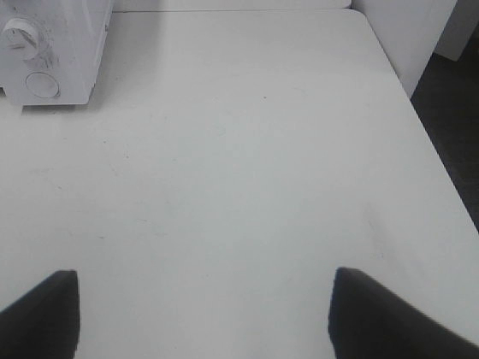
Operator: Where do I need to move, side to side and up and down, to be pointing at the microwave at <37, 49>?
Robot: left 16.3 cm / up 4.9 cm
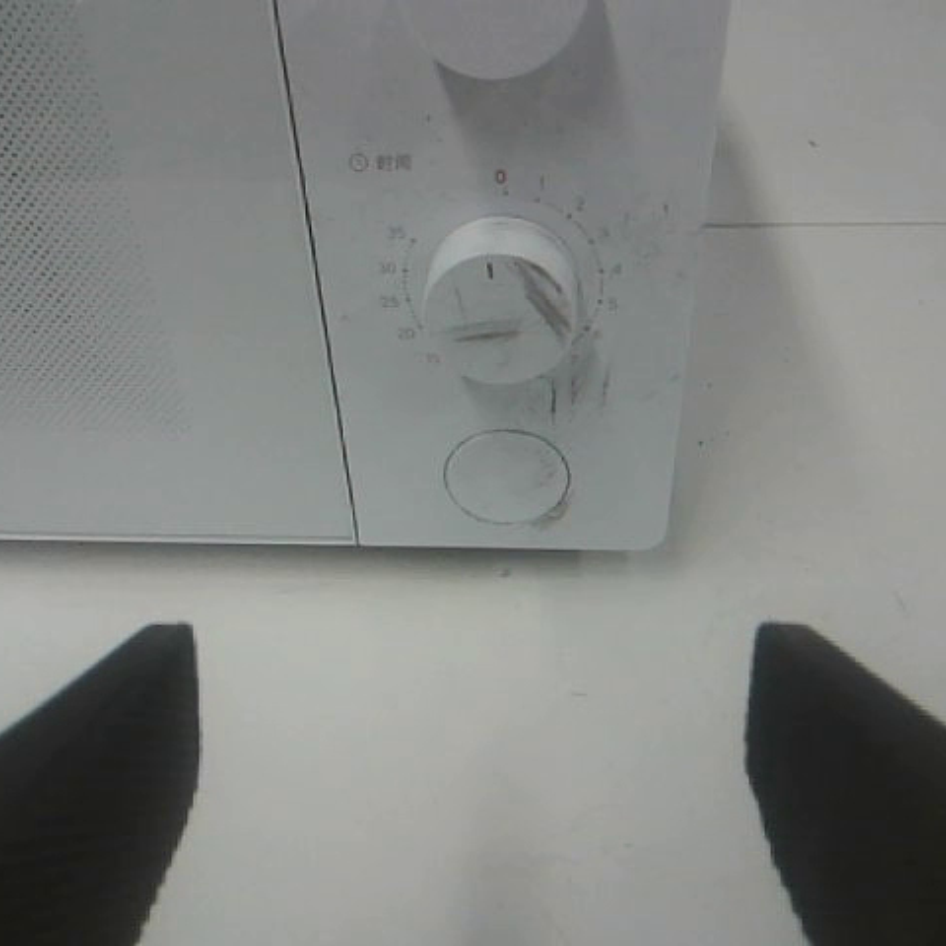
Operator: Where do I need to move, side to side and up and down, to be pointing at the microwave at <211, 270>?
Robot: left 6.4 cm / up 2.2 cm
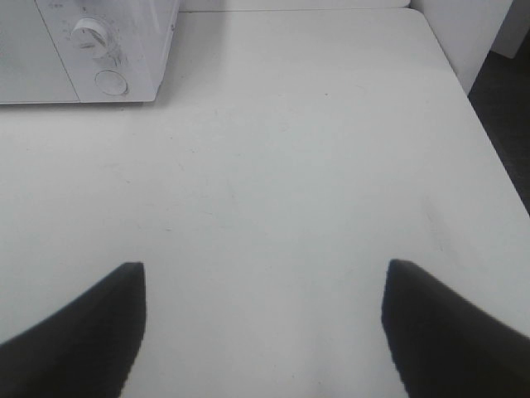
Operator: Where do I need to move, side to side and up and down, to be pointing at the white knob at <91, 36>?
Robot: left 17.0 cm / up 6.0 cm
